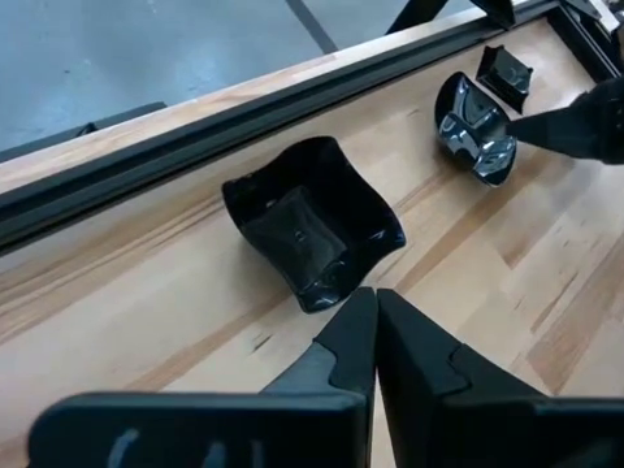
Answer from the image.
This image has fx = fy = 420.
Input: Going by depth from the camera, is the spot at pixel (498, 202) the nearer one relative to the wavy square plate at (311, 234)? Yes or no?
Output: No.
